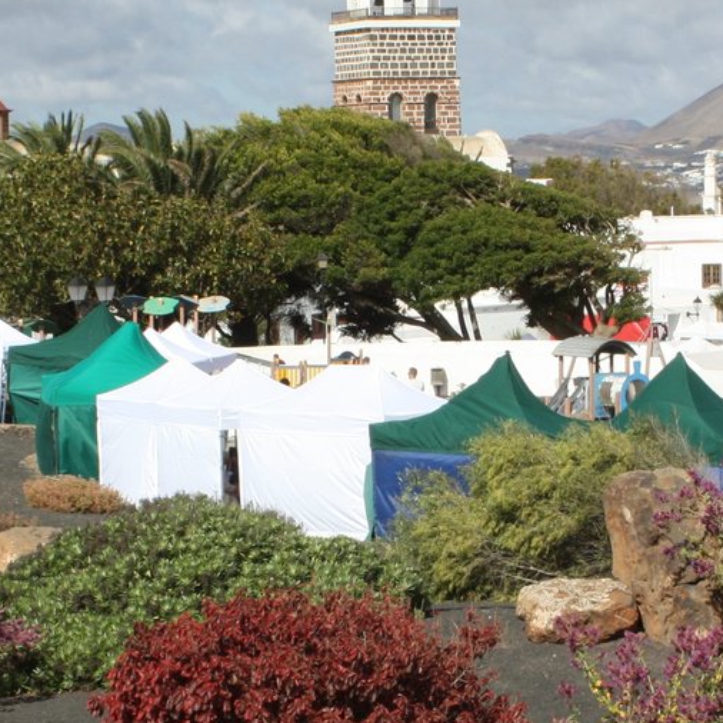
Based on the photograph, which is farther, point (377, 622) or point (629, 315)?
point (629, 315)

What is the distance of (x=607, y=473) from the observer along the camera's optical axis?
17.1 metres

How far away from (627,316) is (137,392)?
35.4 m

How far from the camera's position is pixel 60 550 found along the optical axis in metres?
14.2

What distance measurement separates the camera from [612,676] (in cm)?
1178

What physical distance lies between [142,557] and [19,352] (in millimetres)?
23108

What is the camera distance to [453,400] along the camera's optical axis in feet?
70.8

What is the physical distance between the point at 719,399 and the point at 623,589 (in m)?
6.55

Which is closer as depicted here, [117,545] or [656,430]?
[117,545]

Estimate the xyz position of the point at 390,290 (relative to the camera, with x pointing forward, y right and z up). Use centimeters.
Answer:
(6401, 94, 226)

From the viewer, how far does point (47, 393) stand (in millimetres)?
29170

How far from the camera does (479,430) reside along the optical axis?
20754mm

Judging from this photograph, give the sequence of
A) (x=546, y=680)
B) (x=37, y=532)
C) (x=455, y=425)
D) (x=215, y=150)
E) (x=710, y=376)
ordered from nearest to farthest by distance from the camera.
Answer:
(x=546, y=680) < (x=37, y=532) < (x=455, y=425) < (x=710, y=376) < (x=215, y=150)

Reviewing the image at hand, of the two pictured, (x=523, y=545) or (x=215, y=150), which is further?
(x=215, y=150)

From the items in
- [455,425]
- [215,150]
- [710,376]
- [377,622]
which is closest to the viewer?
[377,622]

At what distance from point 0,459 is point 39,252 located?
1626cm

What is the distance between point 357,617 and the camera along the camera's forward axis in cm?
1050

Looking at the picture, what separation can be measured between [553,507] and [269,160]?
48.6 metres

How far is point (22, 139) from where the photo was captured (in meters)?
59.0

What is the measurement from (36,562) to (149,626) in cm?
323

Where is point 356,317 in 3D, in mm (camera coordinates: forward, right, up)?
(65472, -168, 1425)

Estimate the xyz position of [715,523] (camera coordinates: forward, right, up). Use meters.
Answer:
(13.99, 2.50, -1.15)

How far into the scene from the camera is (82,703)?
1194 centimetres
